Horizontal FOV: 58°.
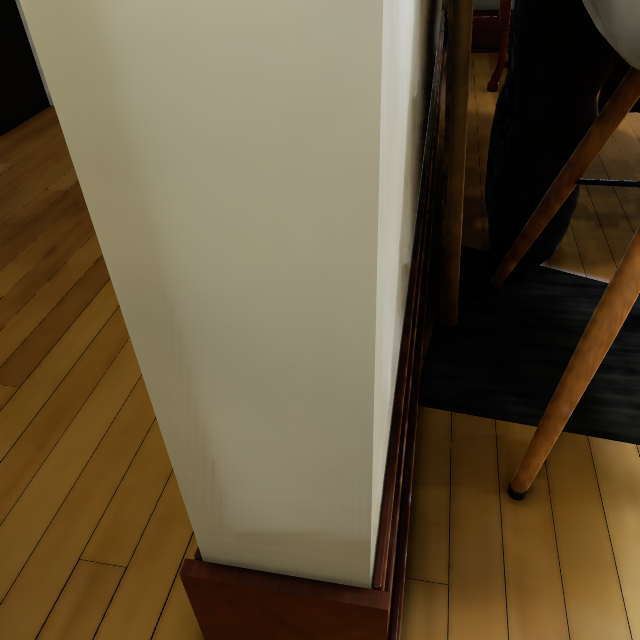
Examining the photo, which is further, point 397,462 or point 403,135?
point 397,462

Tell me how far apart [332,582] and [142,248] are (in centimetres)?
31.9

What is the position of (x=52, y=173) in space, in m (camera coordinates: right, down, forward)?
(-0.694, -0.380, 1.485)

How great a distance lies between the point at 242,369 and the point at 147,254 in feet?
0.28

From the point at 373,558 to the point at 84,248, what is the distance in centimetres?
94.6

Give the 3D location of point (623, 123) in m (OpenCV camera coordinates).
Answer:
(0.840, -0.544, 1.585)

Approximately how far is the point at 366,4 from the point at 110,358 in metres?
0.81

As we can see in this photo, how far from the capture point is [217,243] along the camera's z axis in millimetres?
274

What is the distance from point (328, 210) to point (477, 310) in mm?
756

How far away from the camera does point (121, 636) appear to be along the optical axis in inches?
22.67

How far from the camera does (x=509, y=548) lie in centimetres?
63.1

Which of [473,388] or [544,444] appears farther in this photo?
[473,388]

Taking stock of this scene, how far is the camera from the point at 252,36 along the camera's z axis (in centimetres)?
21.3

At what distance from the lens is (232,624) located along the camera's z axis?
1.689 ft

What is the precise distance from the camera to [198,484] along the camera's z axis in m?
0.41

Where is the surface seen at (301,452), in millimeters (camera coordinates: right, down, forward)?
(-12, 84, 363)

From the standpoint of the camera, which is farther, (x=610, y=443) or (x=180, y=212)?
(x=610, y=443)

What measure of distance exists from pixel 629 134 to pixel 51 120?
1.70 m

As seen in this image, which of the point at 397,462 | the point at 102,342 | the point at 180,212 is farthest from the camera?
the point at 102,342

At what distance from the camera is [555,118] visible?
0.82m

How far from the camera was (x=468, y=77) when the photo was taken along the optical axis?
2.246ft

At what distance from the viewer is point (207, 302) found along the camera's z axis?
29.9 centimetres

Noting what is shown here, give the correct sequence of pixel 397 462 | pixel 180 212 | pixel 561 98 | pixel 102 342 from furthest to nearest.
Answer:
pixel 102 342 → pixel 561 98 → pixel 397 462 → pixel 180 212
